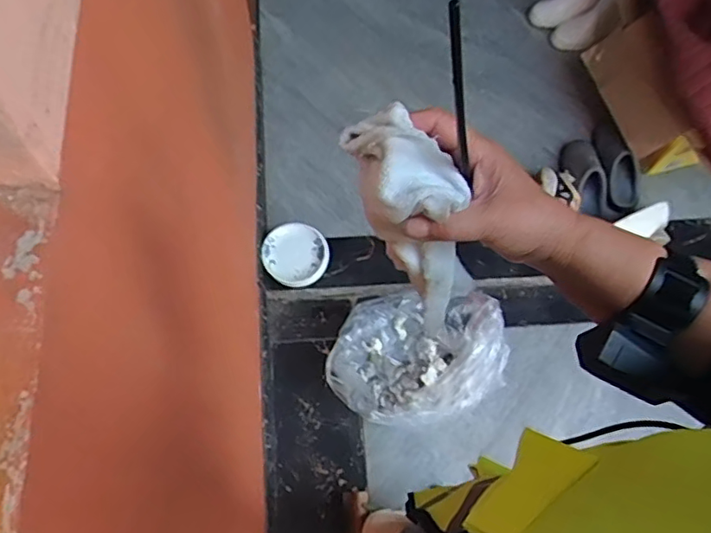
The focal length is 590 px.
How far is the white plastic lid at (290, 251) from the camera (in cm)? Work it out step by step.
Edges: (259, 255), (330, 255)
True span ≈ 18.3 cm
Span in pixels = 330 − 259 = 71 px
Distance from the camera = focal length × true span / span in pixels = 590 × 18.3 / 71 = 152.1 cm
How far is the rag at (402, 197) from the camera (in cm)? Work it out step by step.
Edges: (347, 127), (441, 331)
True span ≈ 14.6 cm
Span in pixels = √((441 − 347)² + (331 − 127)²) = 225 px
Distance from the camera = focal length × true span / span in pixels = 590 × 14.6 / 225 = 38.3 cm
